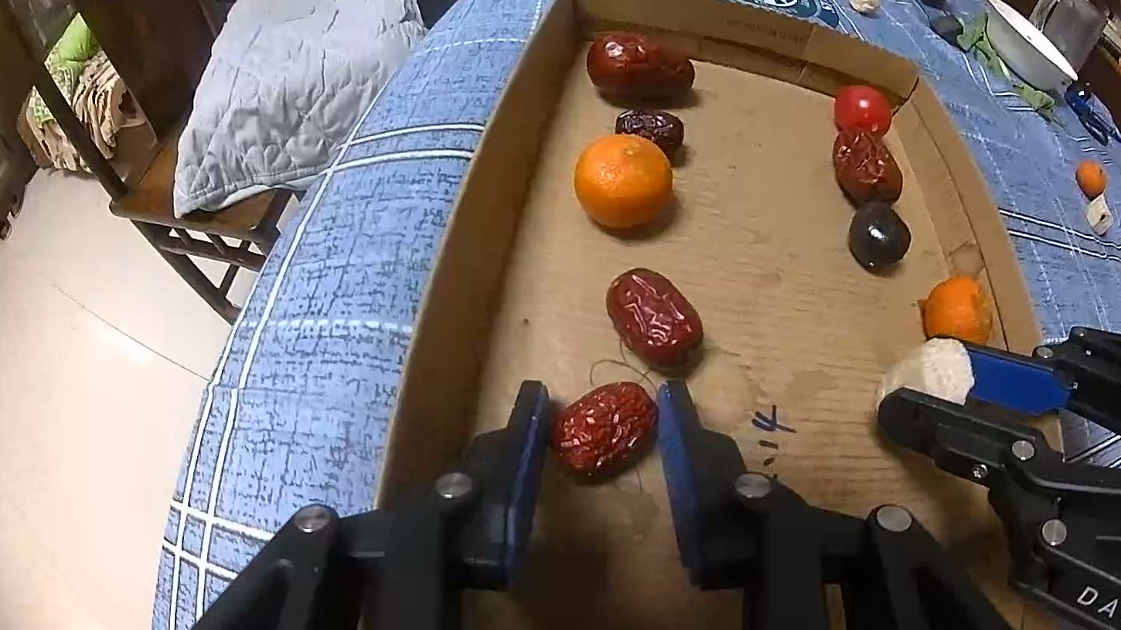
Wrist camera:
narrower than 6.4 cm, the wrinkled red date? Reply YES or NO.
YES

What's the distance from my viewpoint to the red tomato?
The depth is 19.2 cm.

Between the wrinkled red date and the shallow cardboard tray, what's closest to the camera?
The wrinkled red date is closest.

Report the depth value at the dark round fruit.
Roughly 15.4 cm.

